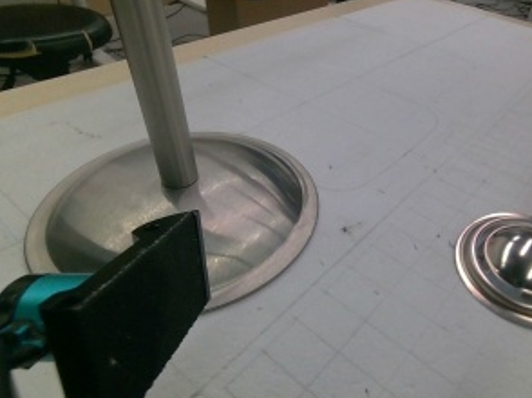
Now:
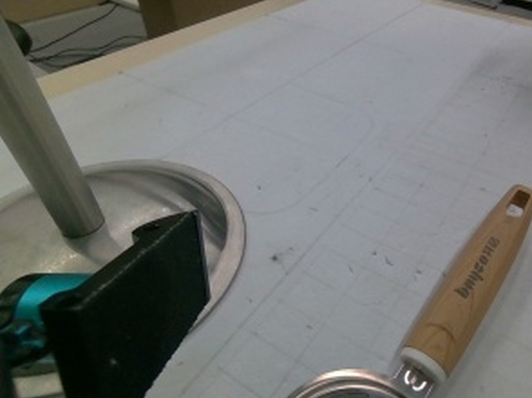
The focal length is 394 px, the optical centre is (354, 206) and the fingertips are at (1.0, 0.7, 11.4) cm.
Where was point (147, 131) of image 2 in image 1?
[228, 109]
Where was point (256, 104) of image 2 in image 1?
[327, 94]
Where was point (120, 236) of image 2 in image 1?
[206, 194]
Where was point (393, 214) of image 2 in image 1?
[456, 203]
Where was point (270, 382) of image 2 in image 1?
[340, 335]
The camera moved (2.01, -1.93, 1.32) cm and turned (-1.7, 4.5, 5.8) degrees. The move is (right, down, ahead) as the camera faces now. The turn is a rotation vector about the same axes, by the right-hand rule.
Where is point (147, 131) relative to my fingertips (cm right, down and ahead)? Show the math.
In image 1: (228, 109)
Lens distortion: small
With the camera's turn undone = (228, 109) rotated by (1.7, -4.5, -5.8) degrees = (182, 109)
Disparity in x = 182 - 147 = 35 px
Pixels from centre = 182 - 354 = -172 px
Depth = (focal length * move right - pixels from centre * move ahead) / disparity = (394 * 2.01 - (-172) * 1.32) / 35 = (791.94 - (-227.04)) / 35 = 1018.98 / 35 = 29.1 cm
Right of the camera = (x - centre x) * depth / focal length = (147 - 354) * 29.1 / 394 = -15.3 cm
Down from the camera = (y - centre y) * depth / focal length = (131 - 206) * 29.1 / 394 = -5.5 cm
From the fingertips = (right, down, depth) - fingertips = (-15.3, -5.5, 29.1) - (1.0, 0.7, 11.4) = (-16.3, -6.2, 17.7) cm
Between the fingers? no
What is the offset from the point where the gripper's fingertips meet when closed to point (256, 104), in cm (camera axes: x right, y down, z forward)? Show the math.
In image 1: (327, 94)
Lens distortion: small
With the camera's turn undone = (327, 94) rotated by (1.7, -4.5, -5.8) degrees = (283, 85)
Disparity in x = 283 - 256 = 27 px
Pixels from centre = 283 - 354 = -71 px
Depth = (focal length * move right - pixels from centre * move ahead) / disparity = (394 * 2.01 - (-71) * 1.32) / 27 = (791.94 - (-93.72)) / 27 = 885.66 / 27 = 32.8 cm
Right of the camera = (x - centre x) * depth / focal length = (256 - 354) * 32.8 / 394 = -8.2 cm
Down from the camera = (y - centre y) * depth / focal length = (104 - 206) * 32.8 / 394 = -8.5 cm
From the fingertips = (right, down, depth) - fingertips = (-8.2, -8.5, 32.8) - (1.0, 0.7, 11.4) = (-9.2, -9.2, 21.4) cm
Between the fingers? no
